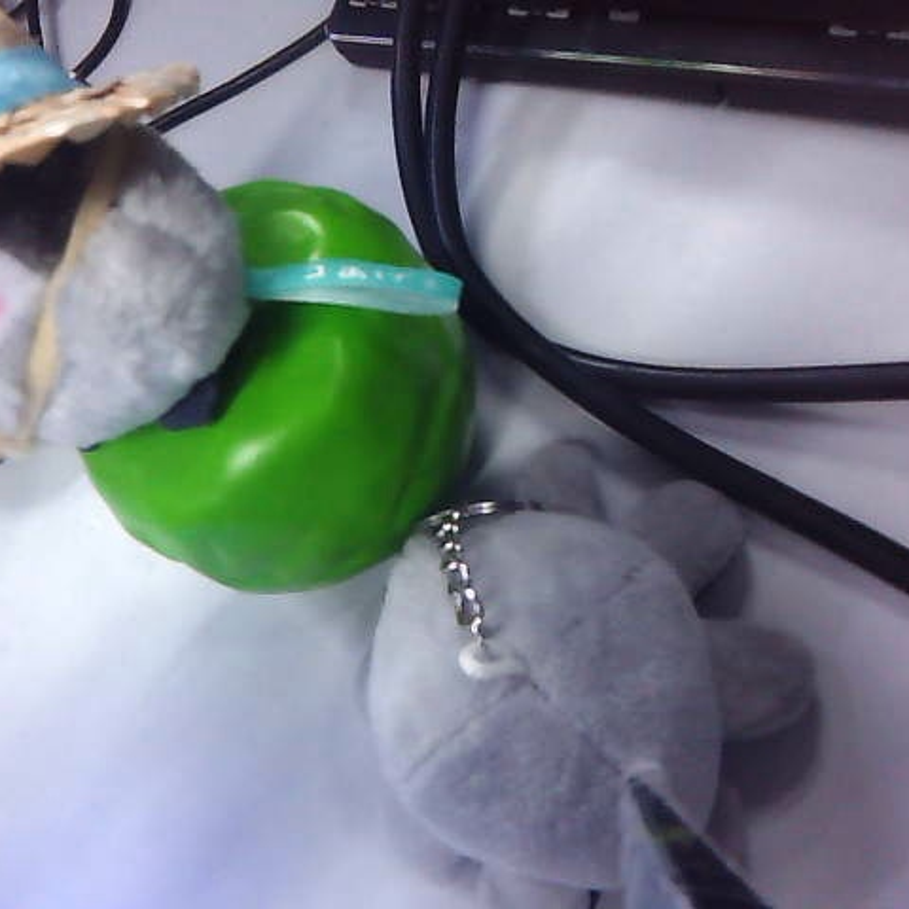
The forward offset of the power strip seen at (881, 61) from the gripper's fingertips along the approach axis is 5 in.
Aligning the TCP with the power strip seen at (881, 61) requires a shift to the right.
